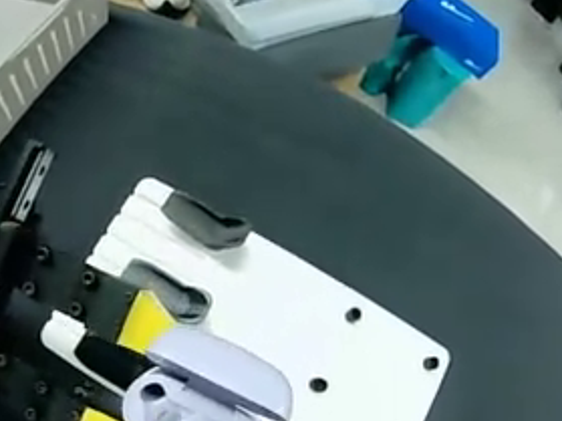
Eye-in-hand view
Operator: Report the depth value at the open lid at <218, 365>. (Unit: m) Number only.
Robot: 0.112
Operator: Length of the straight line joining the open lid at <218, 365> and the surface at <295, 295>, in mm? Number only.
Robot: 213
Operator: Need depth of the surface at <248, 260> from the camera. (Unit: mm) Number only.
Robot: 326
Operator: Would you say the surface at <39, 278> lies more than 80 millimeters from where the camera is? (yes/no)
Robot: yes
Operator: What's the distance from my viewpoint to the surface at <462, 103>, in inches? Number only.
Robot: 62.3
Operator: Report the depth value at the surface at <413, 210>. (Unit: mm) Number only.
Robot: 387
